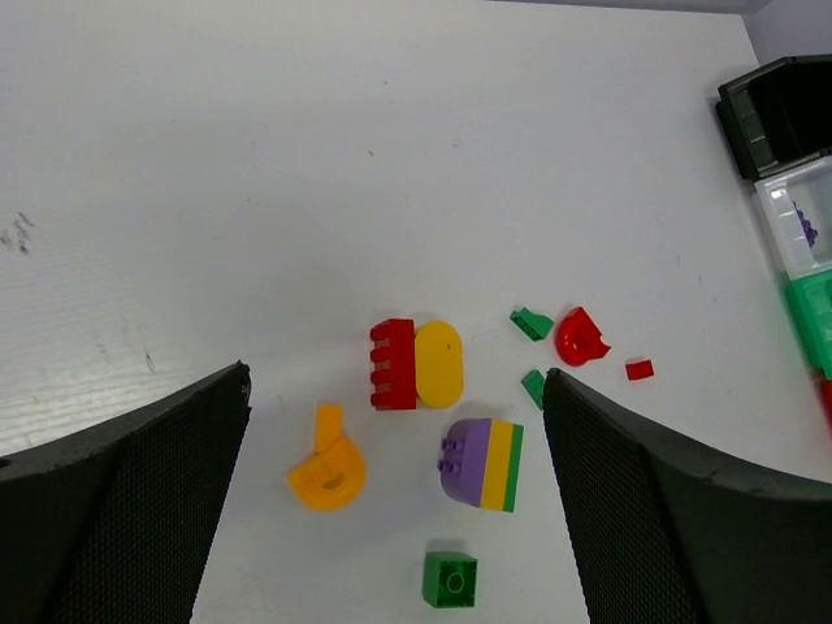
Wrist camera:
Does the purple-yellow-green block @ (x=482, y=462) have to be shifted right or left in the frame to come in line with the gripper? left
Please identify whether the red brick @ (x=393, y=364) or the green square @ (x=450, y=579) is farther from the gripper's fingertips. the green square
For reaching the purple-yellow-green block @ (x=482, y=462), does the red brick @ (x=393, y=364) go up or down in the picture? down
